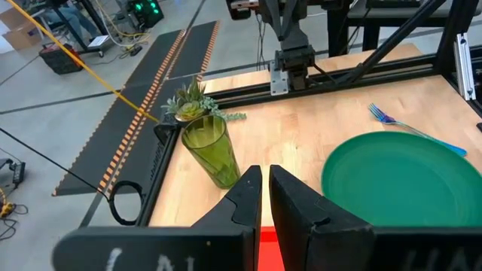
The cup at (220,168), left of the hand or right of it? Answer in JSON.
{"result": "left"}
